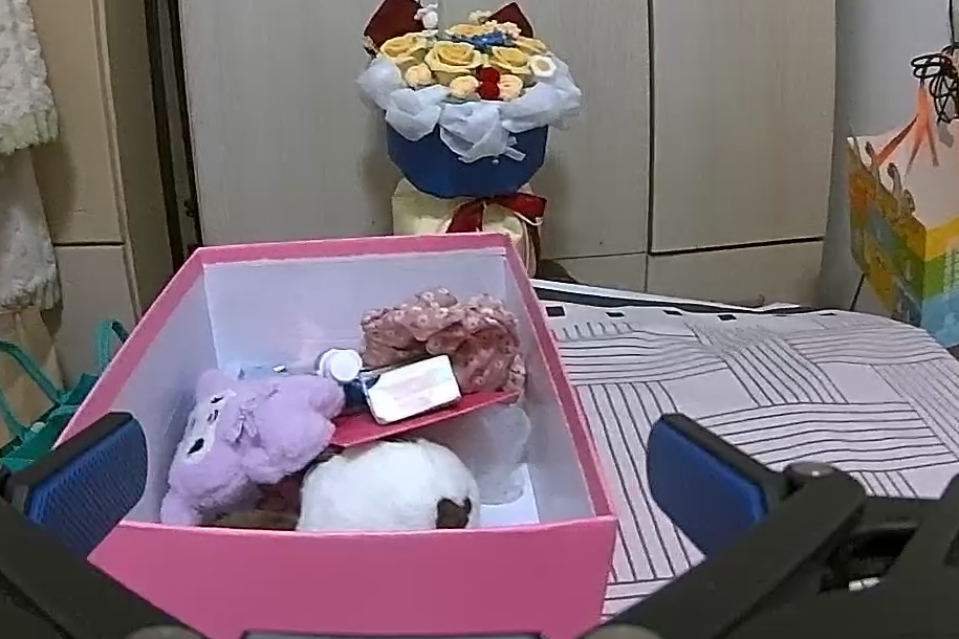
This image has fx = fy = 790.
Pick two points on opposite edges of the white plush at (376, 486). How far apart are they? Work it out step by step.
Physical size ≈ 8.0 cm
Edges: (300, 489), (475, 483)
Size in pixels = √((475 - 300)² + (489 - 483)²) = 175 px
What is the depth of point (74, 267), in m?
1.34
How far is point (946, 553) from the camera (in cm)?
6.6
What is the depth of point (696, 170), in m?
1.20
